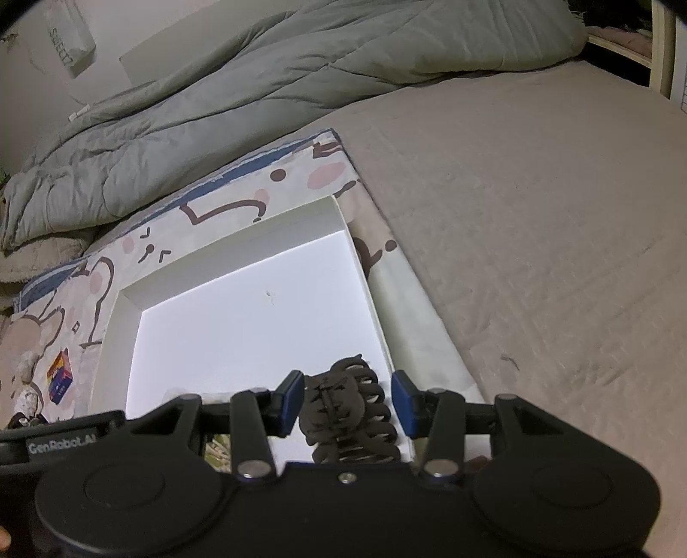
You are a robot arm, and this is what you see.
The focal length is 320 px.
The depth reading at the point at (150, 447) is 5 cm.
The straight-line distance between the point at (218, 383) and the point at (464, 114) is 58 cm.
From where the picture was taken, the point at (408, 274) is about 27 cm away.
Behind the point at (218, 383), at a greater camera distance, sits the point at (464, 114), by 21 cm.
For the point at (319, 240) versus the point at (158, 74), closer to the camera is the point at (319, 240).
